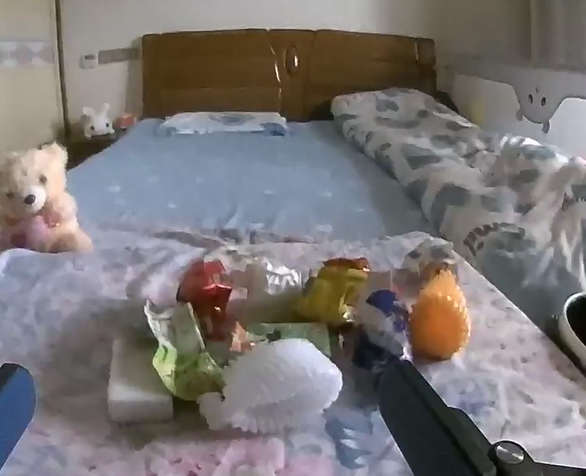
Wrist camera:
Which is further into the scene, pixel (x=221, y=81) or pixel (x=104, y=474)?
Pixel (x=221, y=81).
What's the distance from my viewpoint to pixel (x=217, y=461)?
19.1 centimetres.
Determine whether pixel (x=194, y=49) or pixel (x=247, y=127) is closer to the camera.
Pixel (x=247, y=127).
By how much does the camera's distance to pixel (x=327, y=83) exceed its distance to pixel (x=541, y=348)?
186.7 centimetres.
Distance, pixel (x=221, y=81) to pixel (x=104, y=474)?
225.6 centimetres.
